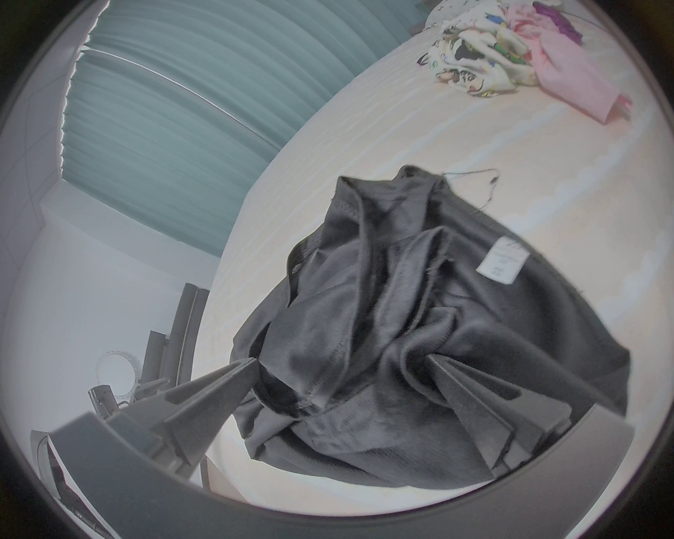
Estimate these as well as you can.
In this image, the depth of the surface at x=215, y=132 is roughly 1.031m.
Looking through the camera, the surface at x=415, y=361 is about 0.088m away.
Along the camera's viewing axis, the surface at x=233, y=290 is 0.444m out.
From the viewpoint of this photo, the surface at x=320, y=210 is 0.271m away.
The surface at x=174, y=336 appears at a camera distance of 1.414m.
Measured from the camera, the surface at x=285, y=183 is 0.497m away.
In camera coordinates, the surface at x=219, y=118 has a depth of 0.957m.
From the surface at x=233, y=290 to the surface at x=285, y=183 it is 0.337m.
